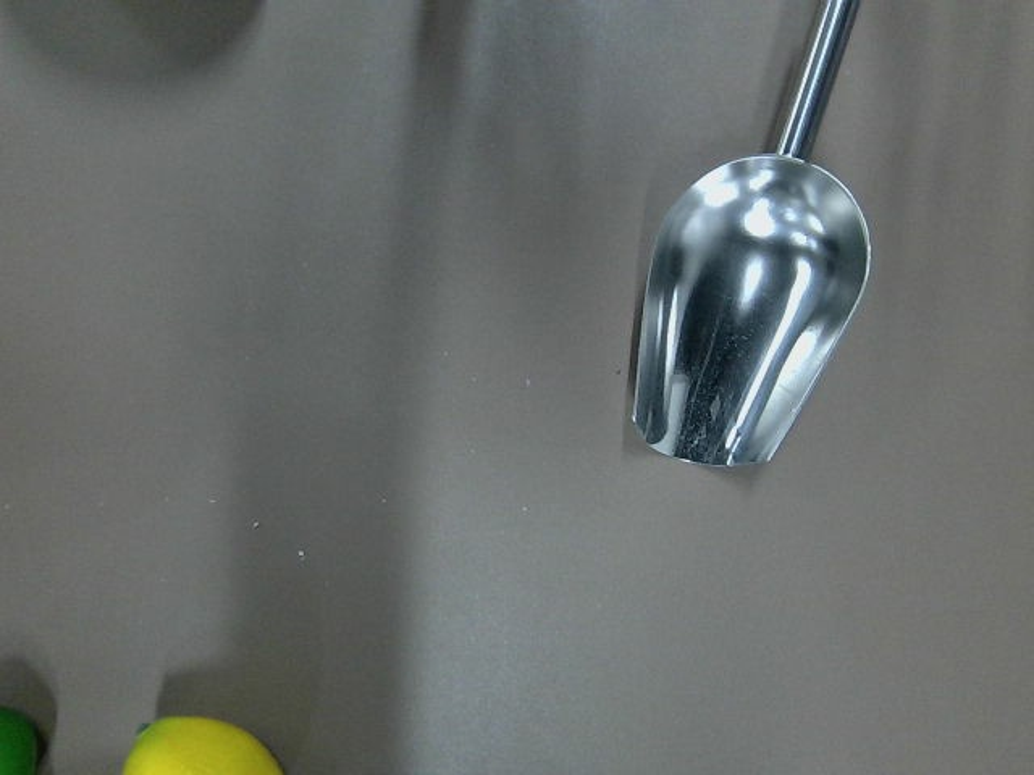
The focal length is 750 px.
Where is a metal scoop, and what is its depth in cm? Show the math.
Location: (760, 270)
Endpoints: (686, 192), (866, 275)
Apparent span = sqrt((866 - 686)^2 + (275 - 192)^2) = 198 px
Real span: about 8.9 cm
Depth = focal length * real span / apparent span = 750 * 8.9 / 198 = 33.7 cm
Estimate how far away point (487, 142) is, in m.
0.37
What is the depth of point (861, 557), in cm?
37.6
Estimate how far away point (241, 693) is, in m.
0.37
